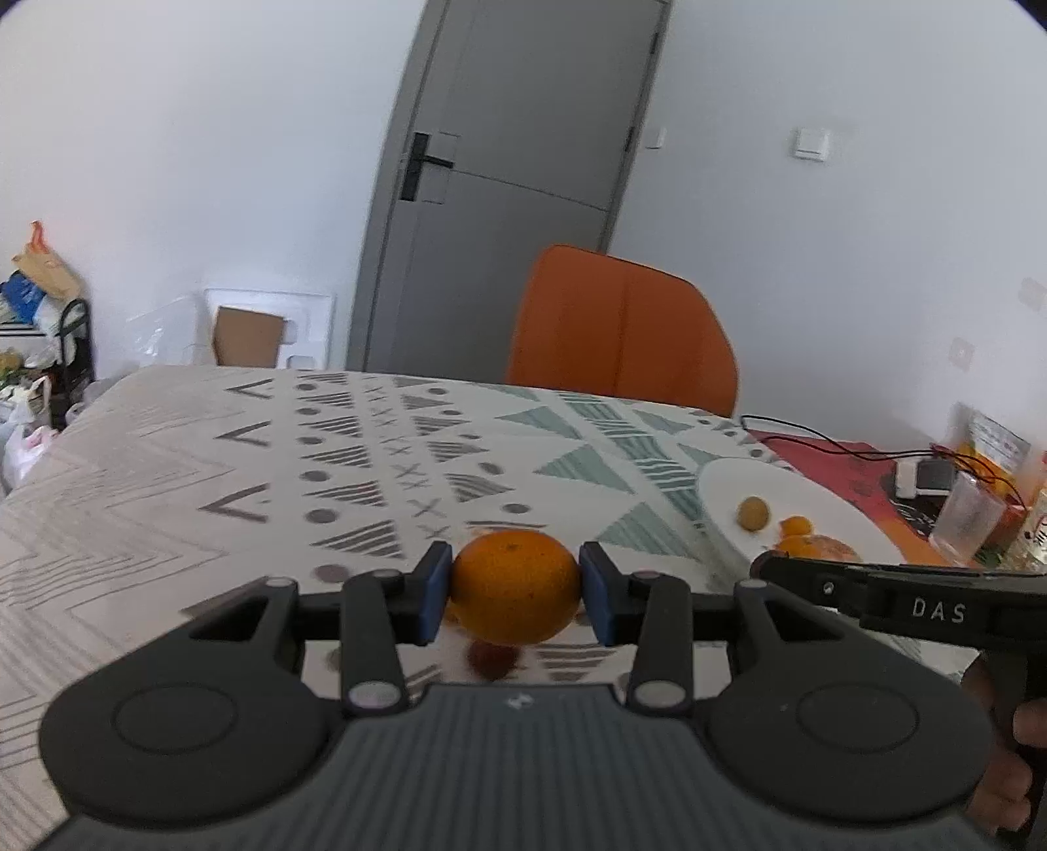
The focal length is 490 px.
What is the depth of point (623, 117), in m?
1.506
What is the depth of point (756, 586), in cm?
9.4
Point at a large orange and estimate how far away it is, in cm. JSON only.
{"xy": [514, 583], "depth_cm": 12.2}
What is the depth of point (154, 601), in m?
0.166
